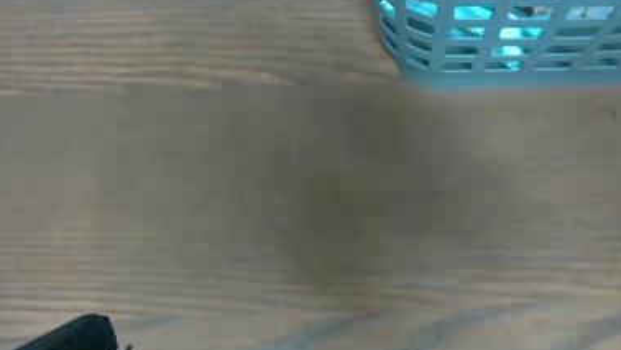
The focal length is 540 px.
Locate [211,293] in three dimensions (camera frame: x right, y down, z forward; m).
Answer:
(-0.067, 0.081, 0.381)

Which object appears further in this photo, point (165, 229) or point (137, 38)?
point (137, 38)

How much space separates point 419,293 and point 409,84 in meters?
0.167

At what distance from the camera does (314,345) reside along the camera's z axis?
1.183 feet

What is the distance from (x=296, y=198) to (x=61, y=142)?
191mm

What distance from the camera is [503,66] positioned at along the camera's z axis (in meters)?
0.376

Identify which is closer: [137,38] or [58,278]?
[58,278]

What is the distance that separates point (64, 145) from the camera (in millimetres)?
435

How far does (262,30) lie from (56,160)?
0.628 feet

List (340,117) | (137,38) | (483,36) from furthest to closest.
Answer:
(137,38) → (340,117) → (483,36)

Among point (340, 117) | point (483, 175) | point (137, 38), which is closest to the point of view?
point (483, 175)

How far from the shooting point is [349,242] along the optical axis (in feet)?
1.260

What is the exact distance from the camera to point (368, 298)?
368 mm

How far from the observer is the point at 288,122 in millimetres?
424

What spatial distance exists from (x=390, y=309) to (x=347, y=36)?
0.744ft

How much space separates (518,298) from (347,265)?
12.0 cm

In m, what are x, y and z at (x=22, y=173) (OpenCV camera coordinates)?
(-0.217, -0.002, 0.430)

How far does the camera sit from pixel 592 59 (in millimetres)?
362

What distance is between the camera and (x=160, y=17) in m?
0.474

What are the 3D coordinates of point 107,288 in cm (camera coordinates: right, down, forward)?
(-13.9, 7.8, 38.9)

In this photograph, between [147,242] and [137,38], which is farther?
[137,38]

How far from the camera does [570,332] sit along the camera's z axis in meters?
0.345

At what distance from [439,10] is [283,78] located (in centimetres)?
16.7
